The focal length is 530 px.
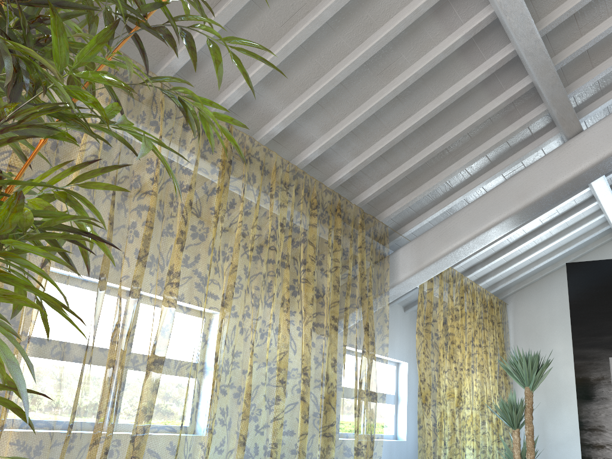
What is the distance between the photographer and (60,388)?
5.51m

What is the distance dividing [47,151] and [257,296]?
152 inches

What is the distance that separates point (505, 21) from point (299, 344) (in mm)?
6070

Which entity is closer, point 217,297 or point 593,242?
point 593,242

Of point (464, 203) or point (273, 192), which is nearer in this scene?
point (464, 203)

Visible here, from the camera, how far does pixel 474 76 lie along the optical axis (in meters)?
3.74

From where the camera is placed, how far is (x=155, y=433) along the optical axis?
719 cm

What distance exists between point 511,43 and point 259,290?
18.0ft

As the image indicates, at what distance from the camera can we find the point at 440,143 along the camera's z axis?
13.9 ft

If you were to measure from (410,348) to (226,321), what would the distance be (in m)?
5.78

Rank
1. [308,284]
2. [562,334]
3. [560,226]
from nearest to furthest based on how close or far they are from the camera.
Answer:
[560,226], [562,334], [308,284]

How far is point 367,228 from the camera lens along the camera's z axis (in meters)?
9.51

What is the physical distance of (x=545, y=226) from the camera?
6095 millimetres

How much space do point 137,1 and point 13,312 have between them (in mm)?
764

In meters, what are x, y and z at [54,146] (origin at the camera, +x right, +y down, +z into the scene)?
(-3.71, -1.22, 7.80)

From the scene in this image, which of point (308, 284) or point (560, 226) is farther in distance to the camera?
point (308, 284)

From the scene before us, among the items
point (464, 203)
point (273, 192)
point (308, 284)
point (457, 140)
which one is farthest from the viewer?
point (273, 192)

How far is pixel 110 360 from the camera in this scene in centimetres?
1103

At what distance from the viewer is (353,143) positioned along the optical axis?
4.02 meters

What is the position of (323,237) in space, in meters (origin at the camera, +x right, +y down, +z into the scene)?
(0.30, 0.14, 8.97)

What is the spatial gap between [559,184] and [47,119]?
7081mm

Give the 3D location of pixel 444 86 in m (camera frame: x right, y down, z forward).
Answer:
(0.99, -1.03, 3.81)

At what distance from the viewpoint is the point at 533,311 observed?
7200mm
